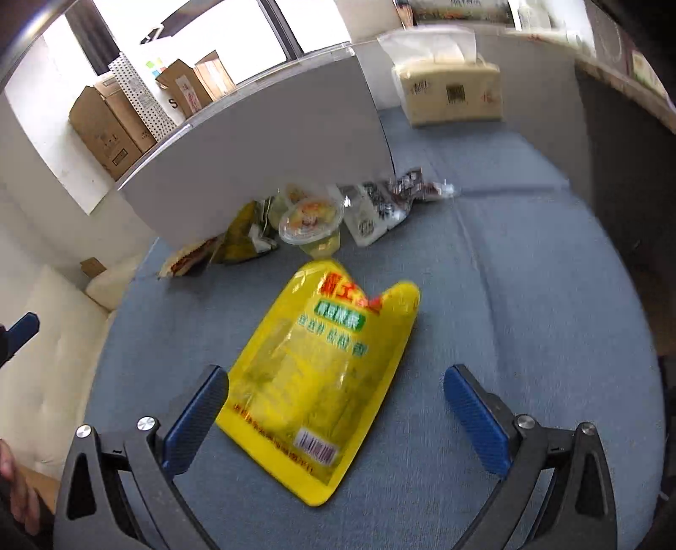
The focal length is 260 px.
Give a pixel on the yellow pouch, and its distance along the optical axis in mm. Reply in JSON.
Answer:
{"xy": [320, 376], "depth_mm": 119}

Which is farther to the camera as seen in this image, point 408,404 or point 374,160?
point 374,160

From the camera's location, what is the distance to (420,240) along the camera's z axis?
16.5 centimetres

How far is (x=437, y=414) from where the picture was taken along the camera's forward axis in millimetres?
105

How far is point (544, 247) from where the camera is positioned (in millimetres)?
125

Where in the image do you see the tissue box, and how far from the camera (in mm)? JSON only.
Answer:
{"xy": [452, 97], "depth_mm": 223}

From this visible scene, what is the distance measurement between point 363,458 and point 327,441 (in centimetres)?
2.0

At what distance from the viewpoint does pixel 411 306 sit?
12.4 centimetres

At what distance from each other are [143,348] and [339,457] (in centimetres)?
22.9

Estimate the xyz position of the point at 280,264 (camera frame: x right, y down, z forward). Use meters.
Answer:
(-0.042, -0.022, 0.202)

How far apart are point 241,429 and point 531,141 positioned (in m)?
0.37

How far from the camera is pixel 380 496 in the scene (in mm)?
91

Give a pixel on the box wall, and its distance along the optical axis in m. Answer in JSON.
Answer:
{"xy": [273, 169], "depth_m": 0.203}

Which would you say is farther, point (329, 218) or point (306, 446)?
point (329, 218)

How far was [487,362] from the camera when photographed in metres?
0.11

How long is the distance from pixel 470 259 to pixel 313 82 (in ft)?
0.53

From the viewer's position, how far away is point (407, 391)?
117 millimetres

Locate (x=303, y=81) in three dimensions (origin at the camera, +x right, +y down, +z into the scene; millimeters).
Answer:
(-21, -151, 139)

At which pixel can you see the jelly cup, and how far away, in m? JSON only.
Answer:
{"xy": [310, 224], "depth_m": 0.167}

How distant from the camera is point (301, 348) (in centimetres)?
13.0

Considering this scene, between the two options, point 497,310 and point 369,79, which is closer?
point 497,310
